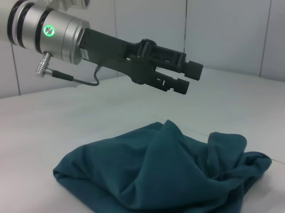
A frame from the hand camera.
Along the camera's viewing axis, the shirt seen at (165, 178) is 34 cm out.
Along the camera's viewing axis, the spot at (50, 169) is 46 cm out.
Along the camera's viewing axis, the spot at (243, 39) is 111 cm out.
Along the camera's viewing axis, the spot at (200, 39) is 125 cm out.
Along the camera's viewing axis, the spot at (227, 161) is 40 cm out.
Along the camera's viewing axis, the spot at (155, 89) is 94 cm out.
